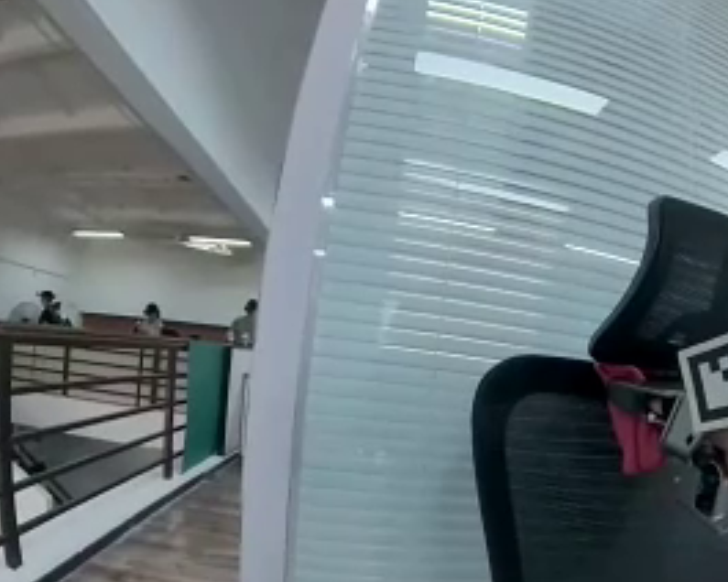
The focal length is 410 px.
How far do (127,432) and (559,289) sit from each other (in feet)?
10.81

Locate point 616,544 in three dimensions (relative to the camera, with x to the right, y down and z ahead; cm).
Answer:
(25.7, 25.7, 32.3)

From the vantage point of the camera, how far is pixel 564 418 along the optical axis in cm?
37.1

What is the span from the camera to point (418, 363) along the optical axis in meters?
0.47

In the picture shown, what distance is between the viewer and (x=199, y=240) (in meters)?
3.72

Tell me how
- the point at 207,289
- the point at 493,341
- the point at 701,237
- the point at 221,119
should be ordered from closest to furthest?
the point at 701,237
the point at 493,341
the point at 221,119
the point at 207,289

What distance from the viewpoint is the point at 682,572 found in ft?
1.00

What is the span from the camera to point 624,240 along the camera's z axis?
0.50m

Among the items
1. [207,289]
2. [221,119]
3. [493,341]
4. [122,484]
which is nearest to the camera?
[493,341]

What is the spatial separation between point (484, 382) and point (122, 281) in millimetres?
4183

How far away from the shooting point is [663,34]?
0.57m

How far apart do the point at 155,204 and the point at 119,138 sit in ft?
2.51

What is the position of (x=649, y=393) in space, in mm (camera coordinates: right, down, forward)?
(256, 85, 310)

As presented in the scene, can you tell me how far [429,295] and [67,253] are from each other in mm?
4468

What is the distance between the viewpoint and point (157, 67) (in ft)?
6.34

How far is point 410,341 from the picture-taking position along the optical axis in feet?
1.57

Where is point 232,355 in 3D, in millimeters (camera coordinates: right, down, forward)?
(-1153, 532, 3585)

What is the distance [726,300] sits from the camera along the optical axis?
319 millimetres

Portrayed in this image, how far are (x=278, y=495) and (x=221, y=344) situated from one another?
3.18 meters

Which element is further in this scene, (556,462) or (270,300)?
(270,300)

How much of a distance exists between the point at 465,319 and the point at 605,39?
517 mm

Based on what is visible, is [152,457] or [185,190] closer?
[152,457]

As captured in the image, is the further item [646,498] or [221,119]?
[221,119]
